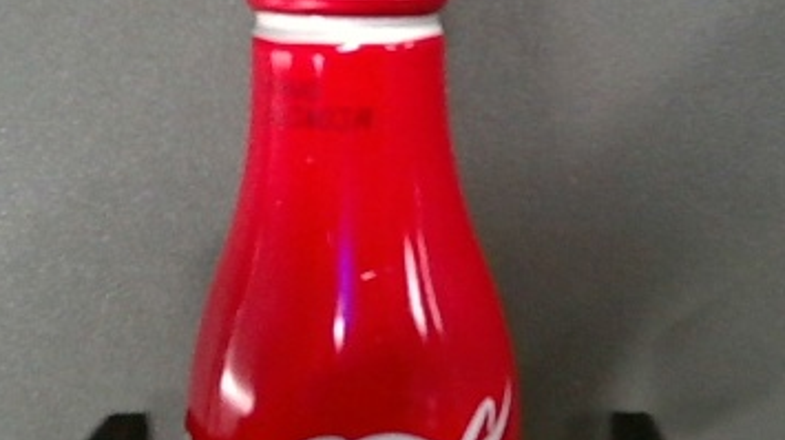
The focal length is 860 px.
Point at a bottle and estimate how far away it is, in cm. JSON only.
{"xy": [352, 341], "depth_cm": 10.7}
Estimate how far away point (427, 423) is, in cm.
10.9
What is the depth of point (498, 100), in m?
0.15
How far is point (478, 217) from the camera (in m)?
0.15
